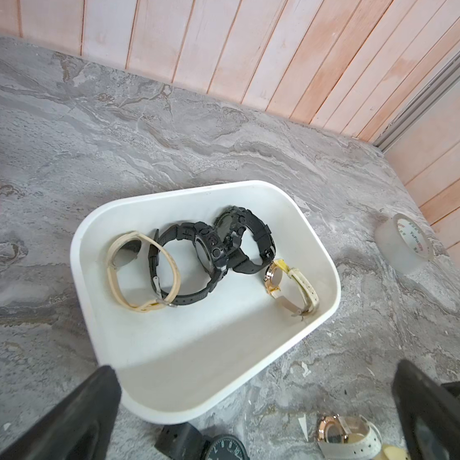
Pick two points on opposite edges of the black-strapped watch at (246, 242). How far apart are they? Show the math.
Actual size ≈ 7.3 cm
Opposite edges: (234, 206), (257, 272)
Size in pixels = √((257 − 234)² + (272 − 206)²) = 70 px
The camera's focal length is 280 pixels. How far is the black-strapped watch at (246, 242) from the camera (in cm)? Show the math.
Depth = focal length × actual size ÷ size in pixels = 280 × 7.3 ÷ 70 = 29.2 cm
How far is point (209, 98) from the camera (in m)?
0.495
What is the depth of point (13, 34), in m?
0.362
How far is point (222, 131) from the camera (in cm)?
46.0
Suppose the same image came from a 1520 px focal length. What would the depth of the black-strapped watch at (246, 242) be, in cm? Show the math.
Depth = focal length × actual size ÷ size in pixels = 1520 × 7.3 ÷ 70 = 158.5 cm
